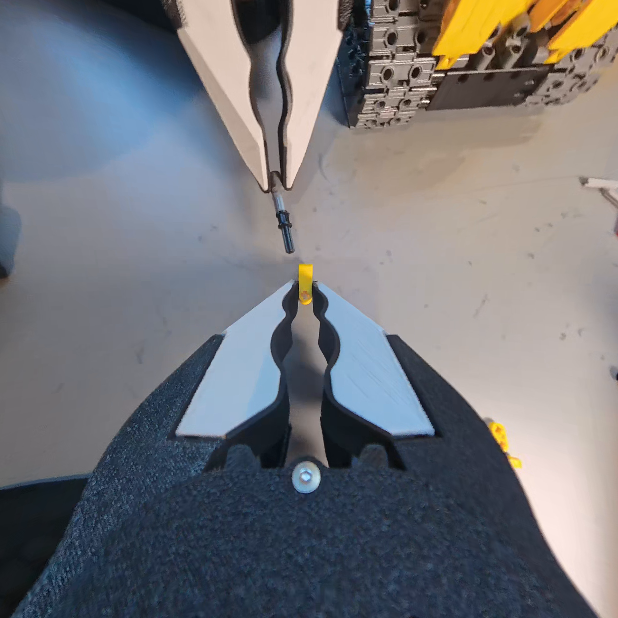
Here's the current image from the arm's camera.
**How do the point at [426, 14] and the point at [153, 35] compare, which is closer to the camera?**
the point at [426, 14]

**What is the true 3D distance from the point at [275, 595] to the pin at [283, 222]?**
13.1 centimetres

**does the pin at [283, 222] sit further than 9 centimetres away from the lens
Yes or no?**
yes

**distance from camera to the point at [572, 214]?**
17.7 centimetres

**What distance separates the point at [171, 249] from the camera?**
15.5 centimetres

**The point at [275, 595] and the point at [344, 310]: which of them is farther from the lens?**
the point at [344, 310]

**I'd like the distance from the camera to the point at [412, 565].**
4.1 centimetres

